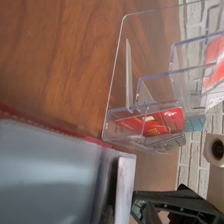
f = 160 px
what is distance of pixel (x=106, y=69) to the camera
11.9 cm
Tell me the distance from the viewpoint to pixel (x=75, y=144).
9.1 cm
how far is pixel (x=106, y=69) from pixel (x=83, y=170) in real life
6.8 cm
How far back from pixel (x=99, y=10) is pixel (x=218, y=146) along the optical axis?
4.4 cm
